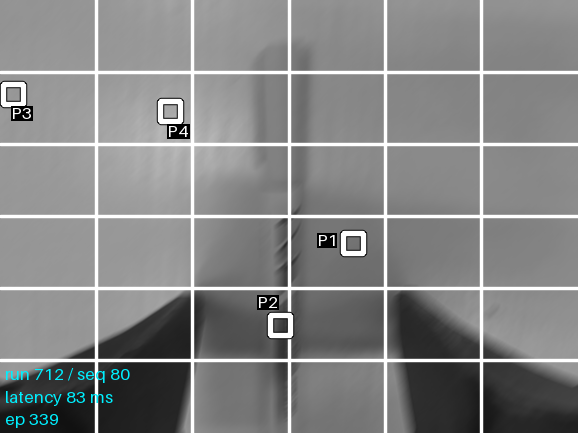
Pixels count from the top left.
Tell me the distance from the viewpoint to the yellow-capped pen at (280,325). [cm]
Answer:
Approximately 14.4 centimetres.
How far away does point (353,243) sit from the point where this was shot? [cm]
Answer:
Approximately 14.5 centimetres.
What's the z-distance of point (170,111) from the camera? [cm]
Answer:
Approximately 14.1 centimetres.
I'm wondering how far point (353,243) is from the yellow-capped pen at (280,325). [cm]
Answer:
Approximately 3.5 centimetres.
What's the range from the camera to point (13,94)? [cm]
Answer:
Approximately 14.4 centimetres.
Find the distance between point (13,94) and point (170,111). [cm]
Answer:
Approximately 4.9 centimetres.
